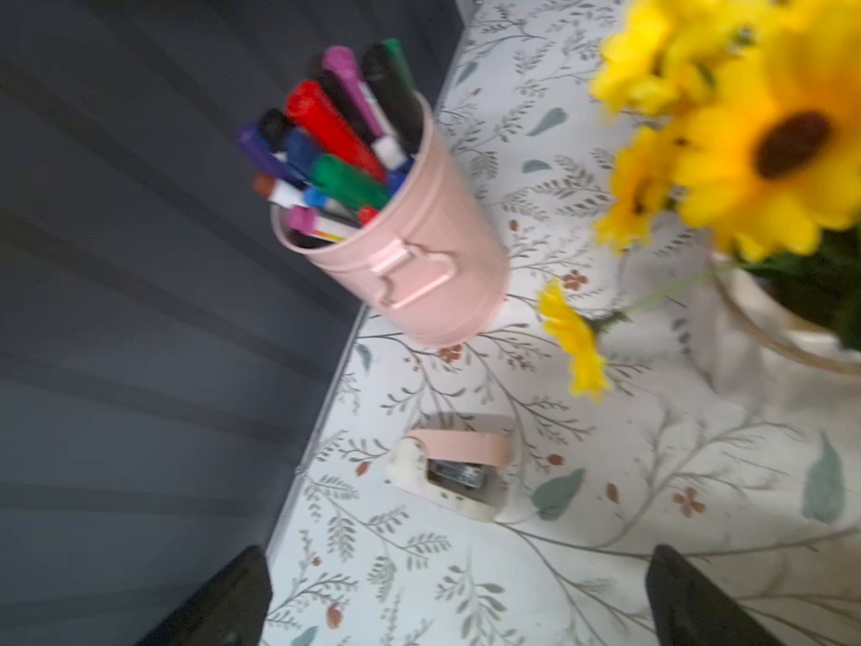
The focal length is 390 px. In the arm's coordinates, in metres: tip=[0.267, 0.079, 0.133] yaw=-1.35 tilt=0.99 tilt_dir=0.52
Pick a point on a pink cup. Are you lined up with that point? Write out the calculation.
Pink cup: pixel (423, 265)
Spot straight below the gripper: (554, 557)
Error right in the picture: about -0.034 m
Error up in the picture: about 0.119 m
Picture right, in the arm's axes = (cos(yaw), sin(yaw)) = (cos(-1.35), sin(-1.35)) = (0.219, -0.976)
Picture up, in the arm's axes = (-sin(yaw), cos(yaw)) = (0.976, 0.219)
Move = error right * picture right + error up * picture up = -0.034 * (0.219, -0.976) + 0.119 * (0.976, 0.219) = (0.109, 0.059) m
New position = tip + move = (0.267, 0.079) + (0.109, 0.059) = (0.376, 0.138) m
Length of the move = sqrt(0.109^2 + 0.059^2) = 0.124 m
Lined up (within 0.02 m)? 0.124 >= 0.02, so no
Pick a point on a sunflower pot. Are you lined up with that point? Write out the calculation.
Sunflower pot: pixel (772, 363)
Spot straight below the gripper: (554, 557)
Error right in the picture: about 0.094 m
Error up in the picture: about 0.056 m
Picture right, in the arm's axes = (cos(yaw), sin(yaw)) = (cos(-1.35), sin(-1.35)) = (0.219, -0.976)
Picture up, in the arm's axes = (-sin(yaw), cos(yaw)) = (0.976, 0.219)
Move = error right * picture right + error up * picture up = 0.094 * (0.219, -0.976) + 0.056 * (0.976, 0.219) = (0.075, -0.079) m
New position = tip + move = (0.267, 0.079) + (0.075, -0.079) = (0.342, 0.000) m
Length of the move = sqrt(0.075^2 + (-0.079)^2) = 0.109 m
Lined up (within 0.02 m)? 0.109 >= 0.02, so no
